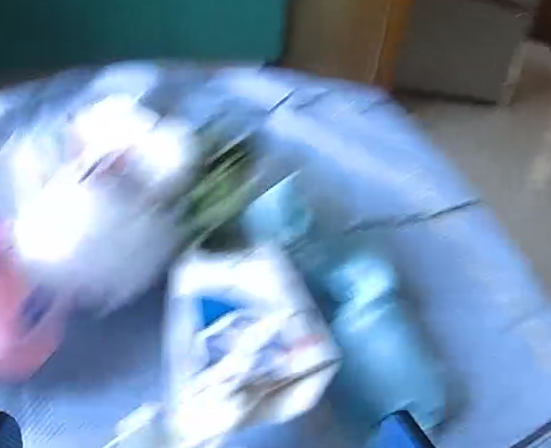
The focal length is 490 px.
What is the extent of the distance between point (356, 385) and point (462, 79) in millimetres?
1996

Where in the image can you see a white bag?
[92, 213]

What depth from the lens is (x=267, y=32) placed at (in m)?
1.740

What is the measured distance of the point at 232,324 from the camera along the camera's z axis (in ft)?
0.536

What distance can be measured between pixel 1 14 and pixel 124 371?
163.6cm

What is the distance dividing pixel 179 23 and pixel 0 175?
1.479 meters

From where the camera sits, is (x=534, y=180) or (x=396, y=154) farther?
(x=534, y=180)

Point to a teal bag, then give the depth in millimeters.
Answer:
(384, 332), 210 millimeters

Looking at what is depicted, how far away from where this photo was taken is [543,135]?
1958mm

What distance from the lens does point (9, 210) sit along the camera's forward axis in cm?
27.8

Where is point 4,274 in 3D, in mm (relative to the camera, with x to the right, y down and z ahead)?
(-106, 18, 169)

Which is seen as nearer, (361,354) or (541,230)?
(361,354)

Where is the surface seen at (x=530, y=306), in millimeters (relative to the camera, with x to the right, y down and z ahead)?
(168, 47, 282)

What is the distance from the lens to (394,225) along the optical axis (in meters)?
0.319

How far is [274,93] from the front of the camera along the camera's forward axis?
44.1 centimetres

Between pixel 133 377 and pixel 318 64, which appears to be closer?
pixel 133 377

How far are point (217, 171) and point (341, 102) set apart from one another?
27.8cm

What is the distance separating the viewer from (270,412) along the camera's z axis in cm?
14.7

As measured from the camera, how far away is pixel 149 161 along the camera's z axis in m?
0.206
